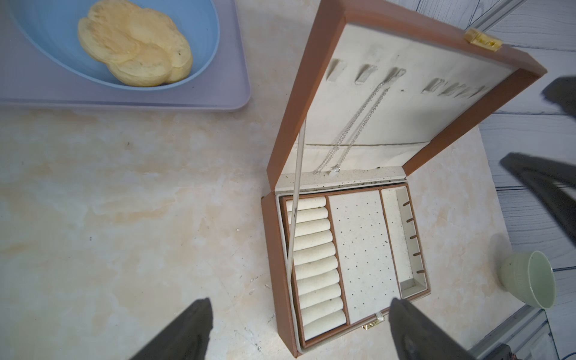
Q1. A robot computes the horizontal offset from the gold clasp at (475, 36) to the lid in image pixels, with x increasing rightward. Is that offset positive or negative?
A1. Negative.

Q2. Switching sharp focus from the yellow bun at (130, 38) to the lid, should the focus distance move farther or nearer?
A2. Nearer.

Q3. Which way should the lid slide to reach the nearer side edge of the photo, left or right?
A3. Right.

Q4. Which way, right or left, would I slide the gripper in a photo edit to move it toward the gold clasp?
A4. Right.

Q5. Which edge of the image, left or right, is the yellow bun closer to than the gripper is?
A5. Left.

